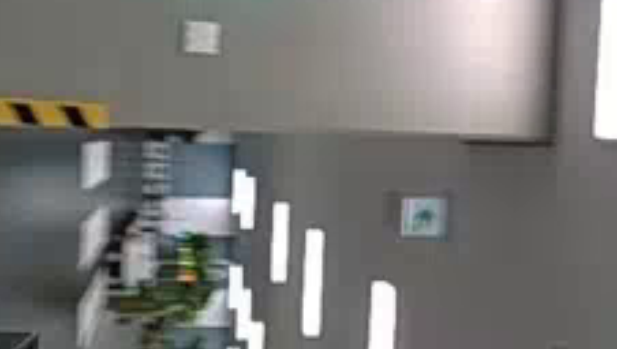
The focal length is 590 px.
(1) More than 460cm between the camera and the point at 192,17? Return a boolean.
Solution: false
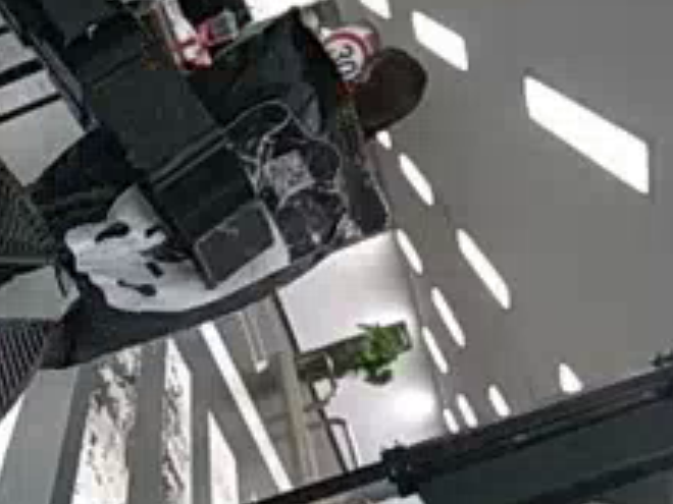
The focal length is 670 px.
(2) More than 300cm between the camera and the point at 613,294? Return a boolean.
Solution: true
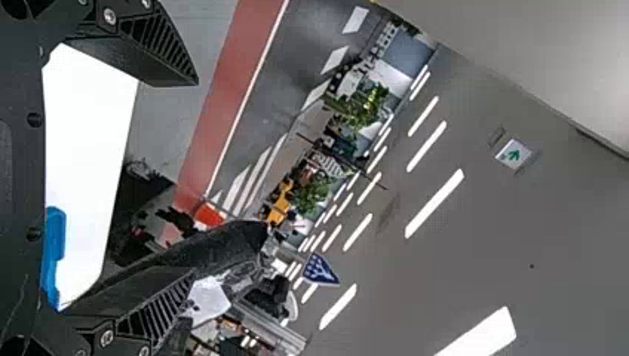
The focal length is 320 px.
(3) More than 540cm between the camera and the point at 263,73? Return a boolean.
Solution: false
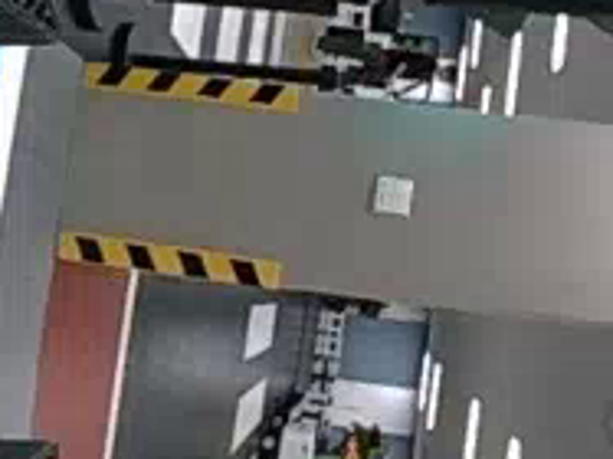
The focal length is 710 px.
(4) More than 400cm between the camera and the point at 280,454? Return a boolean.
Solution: true
